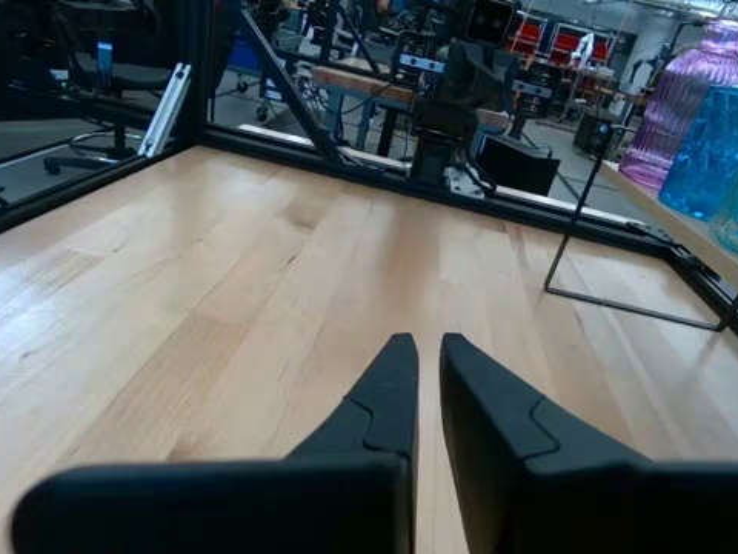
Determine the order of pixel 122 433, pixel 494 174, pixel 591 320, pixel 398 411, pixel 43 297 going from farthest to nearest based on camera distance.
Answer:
pixel 494 174
pixel 591 320
pixel 43 297
pixel 122 433
pixel 398 411

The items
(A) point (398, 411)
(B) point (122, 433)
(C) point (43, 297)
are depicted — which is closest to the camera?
(A) point (398, 411)

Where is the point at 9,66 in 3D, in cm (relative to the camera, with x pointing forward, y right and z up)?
(81.4, -59.1, 34.6)

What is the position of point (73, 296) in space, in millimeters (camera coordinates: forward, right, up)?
(362, -216, -14)

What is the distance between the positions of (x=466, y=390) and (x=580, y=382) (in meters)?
0.362

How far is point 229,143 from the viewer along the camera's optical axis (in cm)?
75.7

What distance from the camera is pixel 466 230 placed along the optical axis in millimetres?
660

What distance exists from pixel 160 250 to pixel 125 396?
19.2 cm

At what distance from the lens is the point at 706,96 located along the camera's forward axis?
1.103 feet

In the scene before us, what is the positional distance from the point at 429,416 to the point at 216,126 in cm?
62.5

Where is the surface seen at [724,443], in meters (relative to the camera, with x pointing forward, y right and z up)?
(0.365, 0.266, -0.125)

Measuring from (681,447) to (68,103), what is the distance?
92.6cm

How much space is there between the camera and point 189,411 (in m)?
0.288

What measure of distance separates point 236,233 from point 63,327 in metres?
0.207

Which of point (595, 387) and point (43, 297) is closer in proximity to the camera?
point (43, 297)

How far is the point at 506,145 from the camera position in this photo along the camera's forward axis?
3022 millimetres

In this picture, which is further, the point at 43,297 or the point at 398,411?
the point at 43,297

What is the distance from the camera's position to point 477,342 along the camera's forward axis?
16.49 inches

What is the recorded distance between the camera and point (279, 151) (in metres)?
0.751

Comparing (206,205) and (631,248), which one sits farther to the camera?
(631,248)

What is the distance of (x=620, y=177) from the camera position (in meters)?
0.424

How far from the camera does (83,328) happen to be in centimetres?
33.4

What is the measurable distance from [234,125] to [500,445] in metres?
0.827
